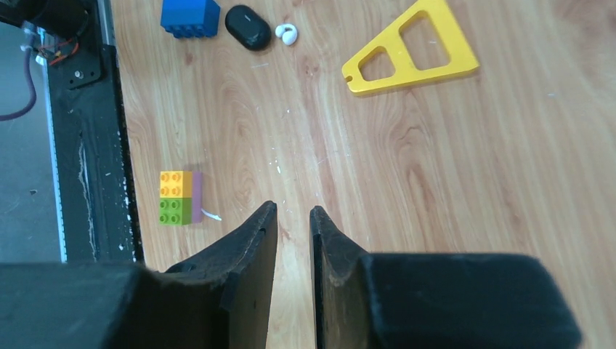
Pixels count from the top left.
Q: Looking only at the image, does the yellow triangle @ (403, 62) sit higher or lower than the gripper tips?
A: higher
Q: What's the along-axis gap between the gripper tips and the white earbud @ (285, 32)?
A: 28.0 cm
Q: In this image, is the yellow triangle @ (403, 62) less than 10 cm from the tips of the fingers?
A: nope
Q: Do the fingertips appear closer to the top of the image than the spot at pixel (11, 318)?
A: yep
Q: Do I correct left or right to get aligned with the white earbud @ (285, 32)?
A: left
